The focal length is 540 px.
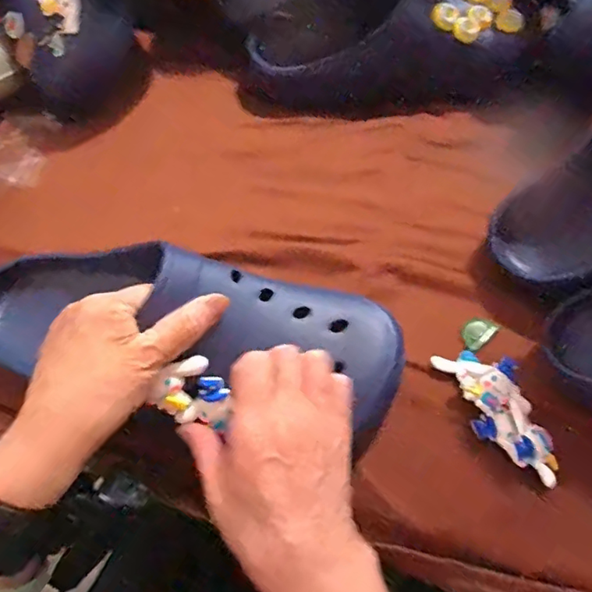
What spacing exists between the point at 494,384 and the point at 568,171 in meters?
0.165

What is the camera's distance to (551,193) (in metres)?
0.394

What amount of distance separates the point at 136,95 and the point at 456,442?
1.391 ft

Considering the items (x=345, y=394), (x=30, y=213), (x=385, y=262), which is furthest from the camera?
(x=30, y=213)

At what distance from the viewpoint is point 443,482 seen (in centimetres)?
37.9

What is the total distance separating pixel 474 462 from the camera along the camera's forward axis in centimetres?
37.9

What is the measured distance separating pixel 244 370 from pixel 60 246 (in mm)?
308

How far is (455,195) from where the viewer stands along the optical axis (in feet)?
1.706

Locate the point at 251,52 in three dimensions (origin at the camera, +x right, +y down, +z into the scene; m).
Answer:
(-0.043, -0.236, 0.506)

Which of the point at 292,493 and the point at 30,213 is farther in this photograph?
the point at 30,213

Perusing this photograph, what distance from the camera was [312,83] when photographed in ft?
1.674

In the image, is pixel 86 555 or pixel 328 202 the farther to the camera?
pixel 328 202

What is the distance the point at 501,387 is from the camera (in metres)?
0.379

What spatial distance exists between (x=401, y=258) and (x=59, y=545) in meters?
0.308

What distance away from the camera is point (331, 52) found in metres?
0.497

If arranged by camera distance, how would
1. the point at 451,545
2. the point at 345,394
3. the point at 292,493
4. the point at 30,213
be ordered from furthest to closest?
1. the point at 30,213
2. the point at 451,545
3. the point at 345,394
4. the point at 292,493

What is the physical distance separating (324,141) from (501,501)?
1.151 ft

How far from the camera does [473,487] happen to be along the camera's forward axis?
0.374 meters

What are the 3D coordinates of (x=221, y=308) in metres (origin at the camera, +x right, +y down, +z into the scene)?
(-0.045, 0.007, 0.329)

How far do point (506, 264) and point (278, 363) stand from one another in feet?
0.701

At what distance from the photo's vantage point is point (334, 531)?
283 mm

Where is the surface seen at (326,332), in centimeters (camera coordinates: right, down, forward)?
(2.0, 2.4, 35.6)

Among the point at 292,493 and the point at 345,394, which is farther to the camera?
the point at 345,394
